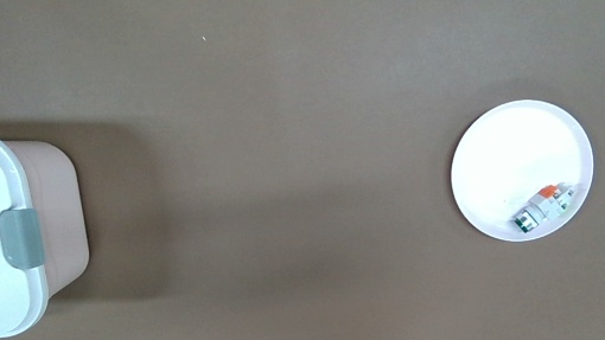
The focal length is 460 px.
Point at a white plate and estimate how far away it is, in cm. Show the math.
Location: (527, 146)
Edges: (452, 170), (592, 170)
Apparent size = 592 - 452 = 140 px
Real size ≈ 18.4 cm
Depth = focal length · real size / apparent size = 460 · 18.4 / 140 = 60.5 cm
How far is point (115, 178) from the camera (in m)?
0.626
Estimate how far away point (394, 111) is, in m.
0.598
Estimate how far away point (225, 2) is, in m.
0.568
